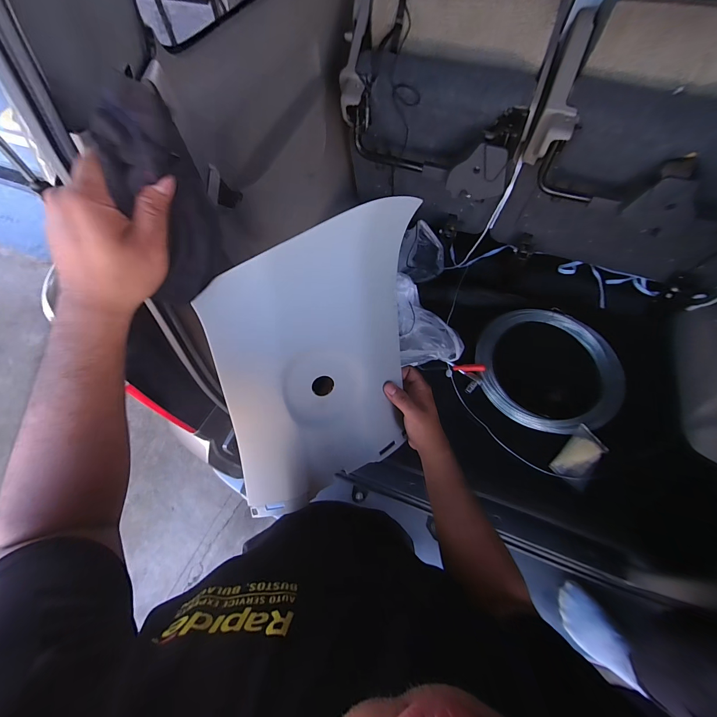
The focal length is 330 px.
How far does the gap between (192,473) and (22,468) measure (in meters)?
1.443

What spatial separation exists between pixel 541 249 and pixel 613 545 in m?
0.930

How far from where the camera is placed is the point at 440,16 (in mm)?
718

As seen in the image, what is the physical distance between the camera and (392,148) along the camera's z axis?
92.3 cm

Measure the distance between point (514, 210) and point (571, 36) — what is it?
39.1cm

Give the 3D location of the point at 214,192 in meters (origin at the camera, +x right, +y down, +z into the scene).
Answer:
(-0.235, -0.271, 0.531)

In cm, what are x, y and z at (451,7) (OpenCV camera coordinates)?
(20.2, -75.9, 70.3)

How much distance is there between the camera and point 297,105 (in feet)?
2.562

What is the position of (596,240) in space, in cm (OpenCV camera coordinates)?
(74.6, -37.0, 102.0)

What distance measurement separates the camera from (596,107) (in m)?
0.734

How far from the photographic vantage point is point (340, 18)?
0.855m

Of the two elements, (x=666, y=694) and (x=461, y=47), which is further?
(x=461, y=47)

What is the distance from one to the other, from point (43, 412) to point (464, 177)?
91.4 cm

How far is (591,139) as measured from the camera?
0.765 m

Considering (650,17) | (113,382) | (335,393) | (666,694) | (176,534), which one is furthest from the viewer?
(176,534)

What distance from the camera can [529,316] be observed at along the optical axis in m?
1.093

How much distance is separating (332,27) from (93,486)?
3.684 ft

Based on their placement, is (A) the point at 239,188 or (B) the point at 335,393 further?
(A) the point at 239,188

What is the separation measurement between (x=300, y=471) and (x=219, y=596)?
0.653 feet

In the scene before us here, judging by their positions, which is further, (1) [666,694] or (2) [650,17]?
(2) [650,17]

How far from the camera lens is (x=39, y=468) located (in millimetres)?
277

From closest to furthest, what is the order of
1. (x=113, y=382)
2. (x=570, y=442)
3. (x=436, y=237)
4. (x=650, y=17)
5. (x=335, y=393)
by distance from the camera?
(x=113, y=382) < (x=335, y=393) < (x=650, y=17) < (x=570, y=442) < (x=436, y=237)

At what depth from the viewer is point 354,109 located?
83.2 centimetres
